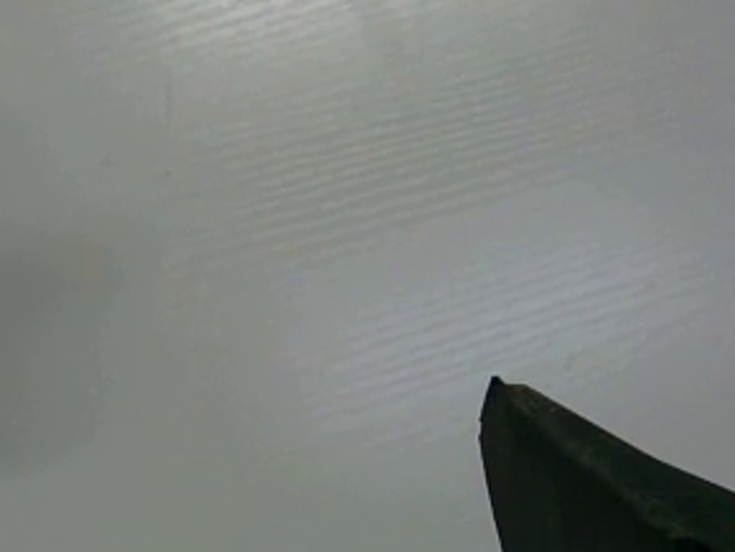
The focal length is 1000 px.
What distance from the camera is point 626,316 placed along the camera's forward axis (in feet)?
1.097

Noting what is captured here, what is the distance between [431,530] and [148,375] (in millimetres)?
109

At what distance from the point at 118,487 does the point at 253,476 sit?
41 mm

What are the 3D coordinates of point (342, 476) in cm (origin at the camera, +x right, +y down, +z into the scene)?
(-0.8, 6.2, 31.0)

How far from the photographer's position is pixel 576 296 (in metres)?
0.325

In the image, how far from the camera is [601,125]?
0.312 m

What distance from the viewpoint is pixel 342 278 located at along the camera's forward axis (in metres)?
0.293

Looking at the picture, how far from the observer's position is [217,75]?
264 mm

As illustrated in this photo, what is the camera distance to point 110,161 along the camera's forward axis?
259 mm

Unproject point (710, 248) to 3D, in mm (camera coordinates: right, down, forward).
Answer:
(110, -9, 339)

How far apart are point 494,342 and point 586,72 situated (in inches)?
3.36

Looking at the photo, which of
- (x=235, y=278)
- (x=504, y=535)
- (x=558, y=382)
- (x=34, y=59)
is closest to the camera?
(x=504, y=535)

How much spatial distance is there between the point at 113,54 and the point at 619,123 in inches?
6.07

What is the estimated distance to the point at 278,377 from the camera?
29.3 centimetres

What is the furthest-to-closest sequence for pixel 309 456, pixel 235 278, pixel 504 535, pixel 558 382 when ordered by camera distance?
1. pixel 558 382
2. pixel 309 456
3. pixel 235 278
4. pixel 504 535

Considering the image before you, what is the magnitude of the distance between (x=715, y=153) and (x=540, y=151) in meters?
0.063

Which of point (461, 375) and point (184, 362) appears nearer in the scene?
point (184, 362)

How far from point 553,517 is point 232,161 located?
17.2 cm

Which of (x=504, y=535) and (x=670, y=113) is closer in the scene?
(x=504, y=535)

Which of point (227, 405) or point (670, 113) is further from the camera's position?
point (670, 113)

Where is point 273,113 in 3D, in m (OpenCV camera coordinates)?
(-0.026, -0.045, 0.273)

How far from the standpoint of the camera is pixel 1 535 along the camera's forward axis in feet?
0.895

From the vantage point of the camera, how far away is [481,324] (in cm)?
31.4
